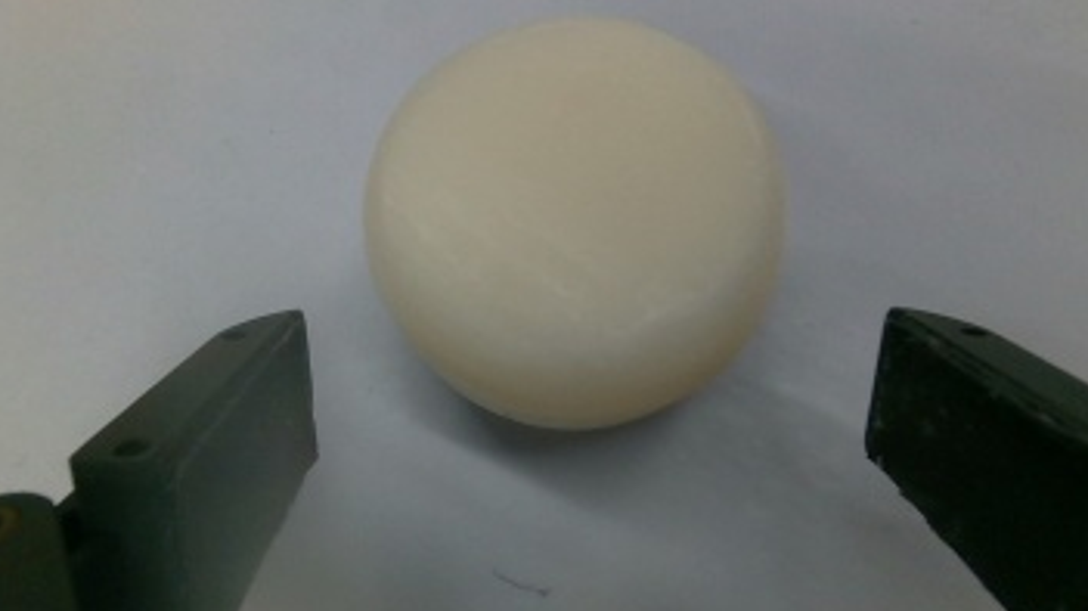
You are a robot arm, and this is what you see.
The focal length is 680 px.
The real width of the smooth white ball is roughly 63 millimetres.
